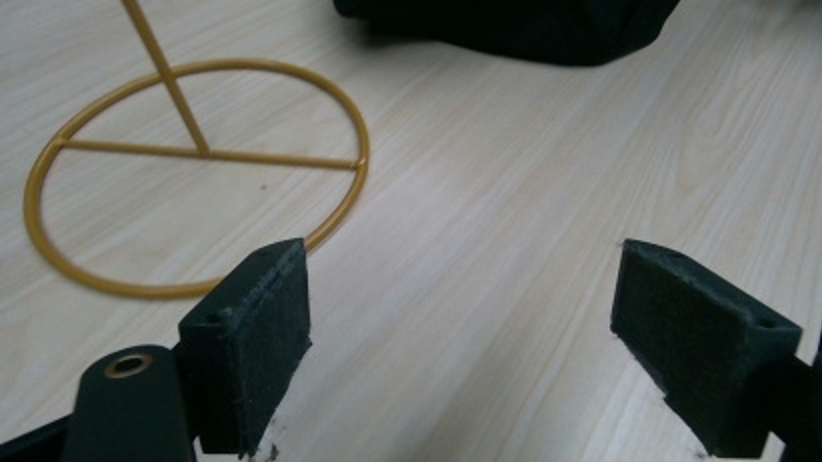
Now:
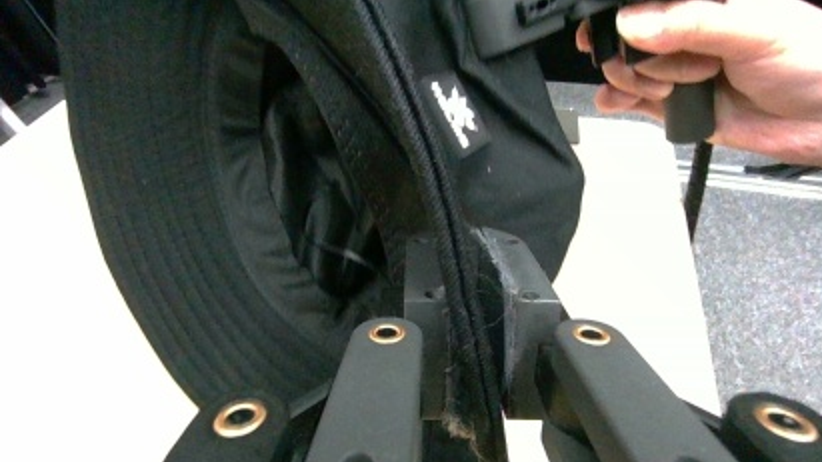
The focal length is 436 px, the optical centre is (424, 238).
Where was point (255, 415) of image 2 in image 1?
on the gripper
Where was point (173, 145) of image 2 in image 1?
out of view
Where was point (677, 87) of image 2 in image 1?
out of view
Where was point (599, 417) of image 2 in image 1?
on the gripper
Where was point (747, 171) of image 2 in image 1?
out of view
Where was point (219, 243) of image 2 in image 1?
out of view
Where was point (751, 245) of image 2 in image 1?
out of view
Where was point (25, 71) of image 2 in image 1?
out of view
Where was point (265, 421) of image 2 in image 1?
on the gripper
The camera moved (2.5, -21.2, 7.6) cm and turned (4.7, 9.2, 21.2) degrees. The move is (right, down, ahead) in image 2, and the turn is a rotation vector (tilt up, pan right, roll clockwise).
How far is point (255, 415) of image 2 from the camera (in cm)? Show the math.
Same point in image 1: it moves with the camera, so can't triangulate
Estimated depth ~ 5.7 cm
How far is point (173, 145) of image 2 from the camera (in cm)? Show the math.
Same point in image 1: out of view, so can't triangulate
Estimated depth ~ 18.3 cm
